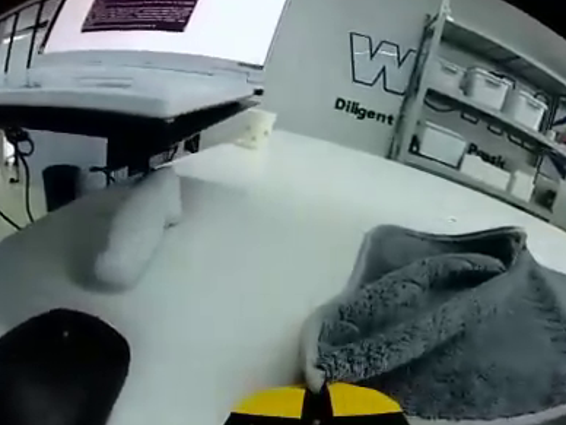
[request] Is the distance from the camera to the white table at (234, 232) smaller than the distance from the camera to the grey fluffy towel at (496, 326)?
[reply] no
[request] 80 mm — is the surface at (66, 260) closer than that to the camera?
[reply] no
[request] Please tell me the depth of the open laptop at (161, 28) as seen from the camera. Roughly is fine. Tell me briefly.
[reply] Close to 299 mm.
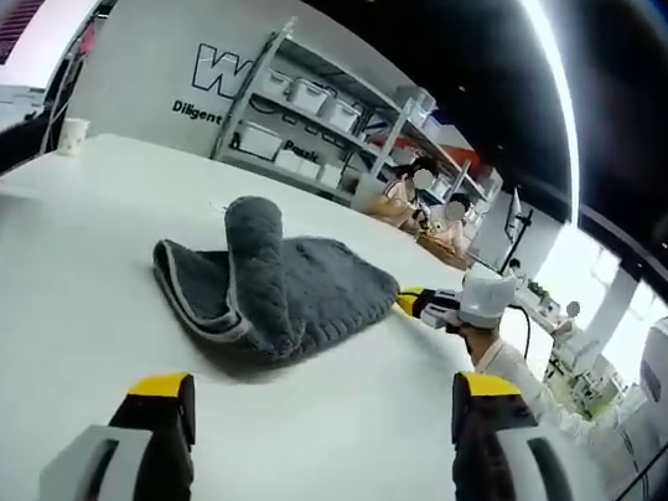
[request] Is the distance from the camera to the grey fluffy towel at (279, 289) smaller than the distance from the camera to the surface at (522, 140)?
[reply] yes
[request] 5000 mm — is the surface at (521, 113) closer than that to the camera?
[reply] yes
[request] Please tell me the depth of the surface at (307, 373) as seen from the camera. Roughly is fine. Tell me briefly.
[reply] Close to 215 mm.
